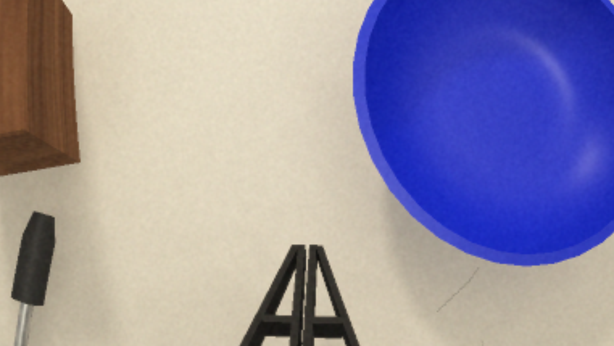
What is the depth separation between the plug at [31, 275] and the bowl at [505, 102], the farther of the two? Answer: about 23 mm
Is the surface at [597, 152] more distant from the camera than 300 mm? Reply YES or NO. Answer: NO
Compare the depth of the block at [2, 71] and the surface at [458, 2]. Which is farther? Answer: the surface at [458, 2]
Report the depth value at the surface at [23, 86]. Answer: about 108 mm
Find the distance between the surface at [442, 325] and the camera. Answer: about 143 mm
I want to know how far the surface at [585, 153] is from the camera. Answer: about 146 mm
